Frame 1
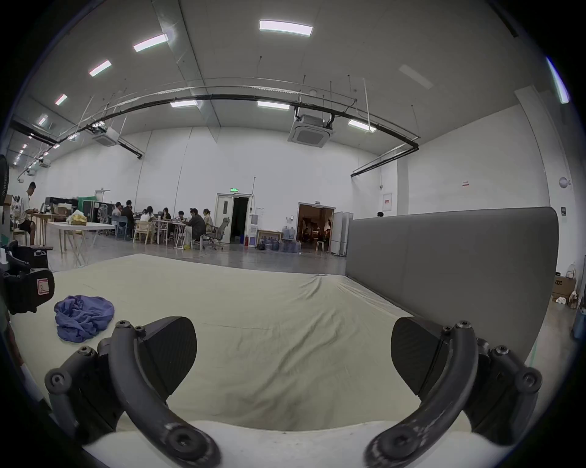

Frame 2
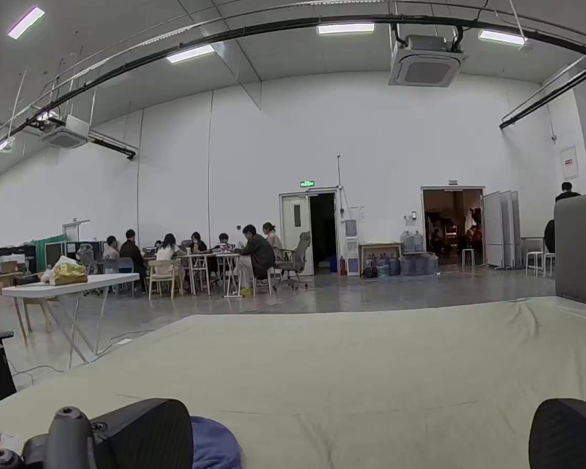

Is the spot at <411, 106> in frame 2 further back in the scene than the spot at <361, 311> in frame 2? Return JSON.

{"answer": true}

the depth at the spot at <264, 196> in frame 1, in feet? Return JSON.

{"answer_ft": 23.3}

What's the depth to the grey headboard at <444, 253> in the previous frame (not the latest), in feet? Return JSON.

{"answer_ft": 1.8}

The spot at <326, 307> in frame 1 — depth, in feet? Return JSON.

{"answer_ft": 2.6}

